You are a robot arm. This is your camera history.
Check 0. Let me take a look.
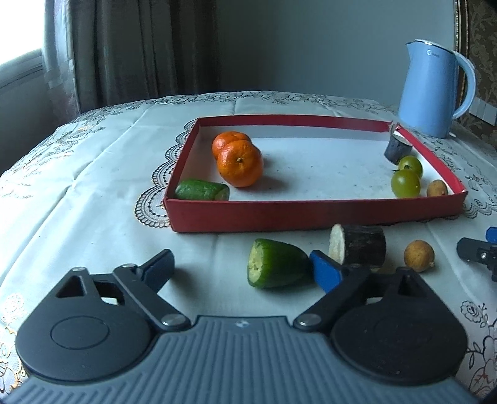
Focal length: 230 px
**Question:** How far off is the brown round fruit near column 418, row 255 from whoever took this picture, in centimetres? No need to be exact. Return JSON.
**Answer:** {"value_cm": 13}

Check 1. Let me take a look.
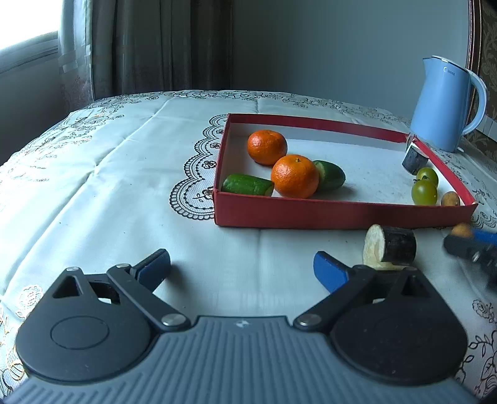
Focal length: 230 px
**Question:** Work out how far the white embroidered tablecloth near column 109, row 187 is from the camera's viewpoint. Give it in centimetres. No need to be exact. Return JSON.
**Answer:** {"value_cm": 22}

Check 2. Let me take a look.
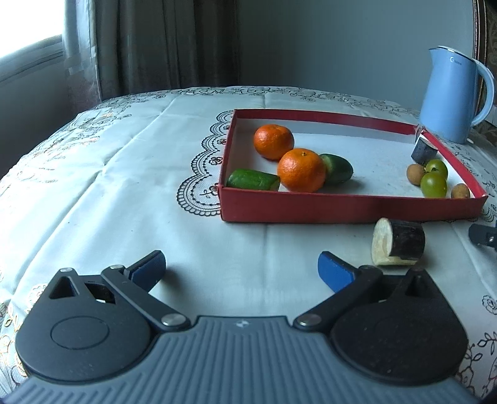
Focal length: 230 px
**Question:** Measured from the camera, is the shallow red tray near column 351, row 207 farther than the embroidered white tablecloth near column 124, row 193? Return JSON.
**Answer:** {"value": false}

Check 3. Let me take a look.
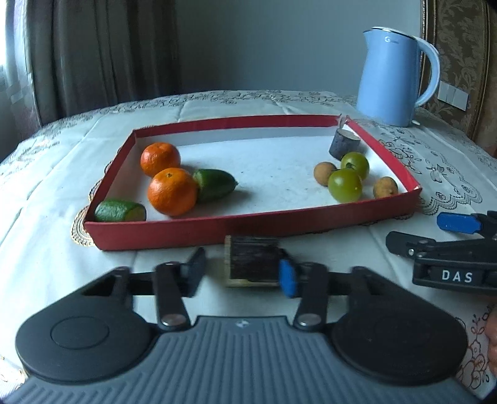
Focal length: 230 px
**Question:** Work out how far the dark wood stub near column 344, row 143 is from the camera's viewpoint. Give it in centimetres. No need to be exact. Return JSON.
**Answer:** {"value_cm": 26}

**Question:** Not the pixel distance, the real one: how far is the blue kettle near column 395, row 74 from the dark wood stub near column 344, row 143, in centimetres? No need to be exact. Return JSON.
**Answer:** {"value_cm": 31}

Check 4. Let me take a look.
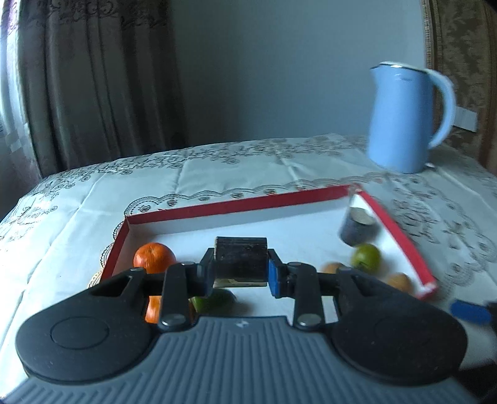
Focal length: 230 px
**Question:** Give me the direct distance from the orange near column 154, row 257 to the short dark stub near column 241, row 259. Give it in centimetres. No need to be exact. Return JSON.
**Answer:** {"value_cm": 12}

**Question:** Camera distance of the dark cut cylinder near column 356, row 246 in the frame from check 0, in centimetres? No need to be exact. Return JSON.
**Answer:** {"value_cm": 13}

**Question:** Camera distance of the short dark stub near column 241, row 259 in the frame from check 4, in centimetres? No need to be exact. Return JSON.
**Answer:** {"value_cm": 13}

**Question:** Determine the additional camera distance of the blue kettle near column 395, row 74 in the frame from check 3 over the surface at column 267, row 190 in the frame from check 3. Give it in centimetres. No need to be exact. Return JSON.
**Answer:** {"value_cm": 14}

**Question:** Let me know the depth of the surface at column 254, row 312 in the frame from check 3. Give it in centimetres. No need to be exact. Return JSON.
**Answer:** {"value_cm": 13}

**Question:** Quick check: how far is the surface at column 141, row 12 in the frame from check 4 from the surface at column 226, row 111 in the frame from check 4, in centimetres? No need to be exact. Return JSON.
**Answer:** {"value_cm": 70}

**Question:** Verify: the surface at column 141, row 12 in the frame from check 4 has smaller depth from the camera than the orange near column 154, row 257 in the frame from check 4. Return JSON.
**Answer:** {"value": false}

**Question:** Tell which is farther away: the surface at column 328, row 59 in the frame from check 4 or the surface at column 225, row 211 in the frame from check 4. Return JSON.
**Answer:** {"value": "surface at column 328, row 59 in the frame from check 4"}

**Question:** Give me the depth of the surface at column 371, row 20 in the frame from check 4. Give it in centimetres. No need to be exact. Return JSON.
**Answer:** {"value_cm": 73}

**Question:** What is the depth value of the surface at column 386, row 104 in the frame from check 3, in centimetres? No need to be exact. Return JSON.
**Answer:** {"value_cm": 41}

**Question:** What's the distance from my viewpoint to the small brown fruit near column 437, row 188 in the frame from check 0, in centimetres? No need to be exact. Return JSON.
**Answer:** {"value_cm": 19}

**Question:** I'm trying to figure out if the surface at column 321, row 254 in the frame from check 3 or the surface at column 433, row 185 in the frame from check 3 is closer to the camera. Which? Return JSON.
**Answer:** {"value": "surface at column 321, row 254 in the frame from check 3"}

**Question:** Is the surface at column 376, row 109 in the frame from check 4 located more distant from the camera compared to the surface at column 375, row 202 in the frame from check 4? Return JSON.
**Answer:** {"value": true}

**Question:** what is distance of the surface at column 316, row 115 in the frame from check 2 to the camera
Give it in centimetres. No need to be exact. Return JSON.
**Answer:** {"value_cm": 30}

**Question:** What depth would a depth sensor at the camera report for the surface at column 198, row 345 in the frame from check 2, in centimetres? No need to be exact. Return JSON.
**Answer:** {"value_cm": 5}

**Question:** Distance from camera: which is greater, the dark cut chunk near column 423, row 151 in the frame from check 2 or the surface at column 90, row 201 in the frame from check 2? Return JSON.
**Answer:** {"value": "dark cut chunk near column 423, row 151 in the frame from check 2"}

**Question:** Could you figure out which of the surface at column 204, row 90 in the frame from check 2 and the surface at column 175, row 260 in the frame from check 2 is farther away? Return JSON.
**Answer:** {"value": "surface at column 204, row 90 in the frame from check 2"}

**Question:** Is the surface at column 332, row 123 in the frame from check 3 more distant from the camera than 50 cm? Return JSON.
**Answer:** {"value": false}

